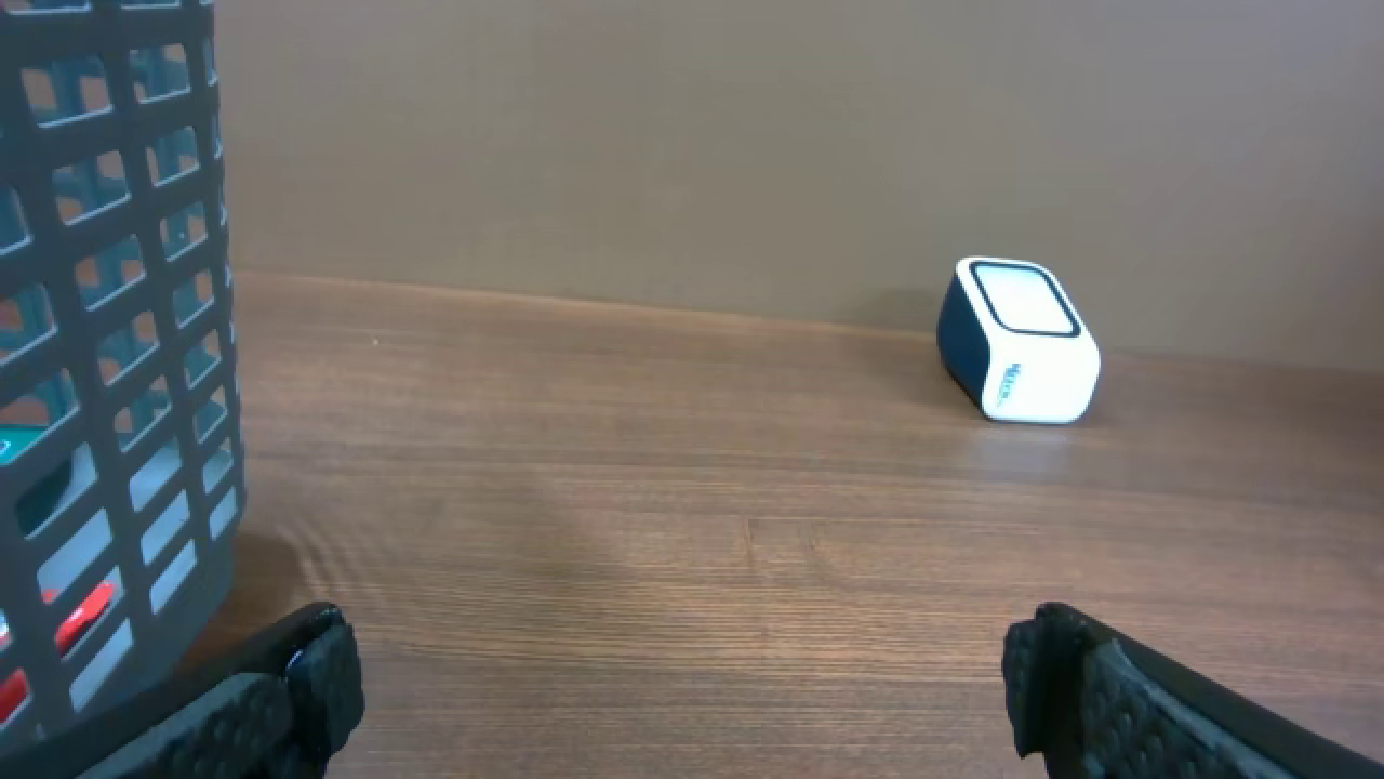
the scanner physical width	116mm
the basket at (109, 325) to the scanner at (1017, 342) straight line	503mm
the scanner camera distance	503mm
the basket depth value	191mm
